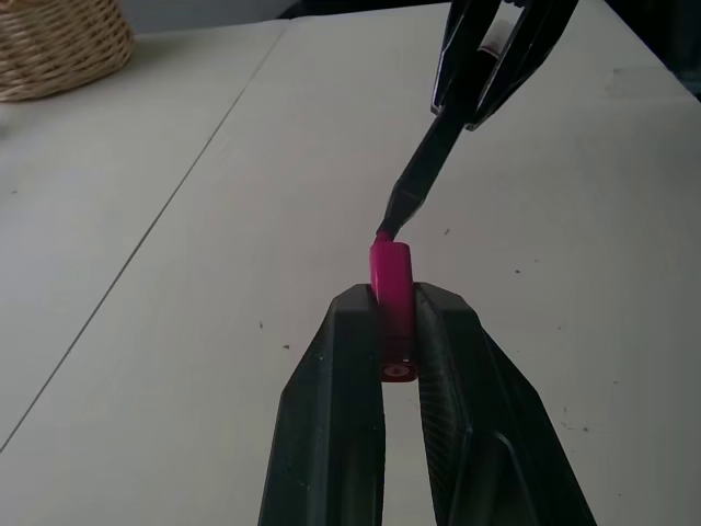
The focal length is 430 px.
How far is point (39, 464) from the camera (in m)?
0.17
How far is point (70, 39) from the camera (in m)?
0.42
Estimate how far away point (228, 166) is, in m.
0.31
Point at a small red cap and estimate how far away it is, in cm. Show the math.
Location: (390, 287)
Opposite edges: (389, 237), (396, 382)
Size in the image = √((396 − 389)² + (382 − 237)²) = 145 px
Real size ≈ 3.3 cm
Depth = focal length × real size / size in the image = 430 × 3.3 / 145 = 9.8 cm
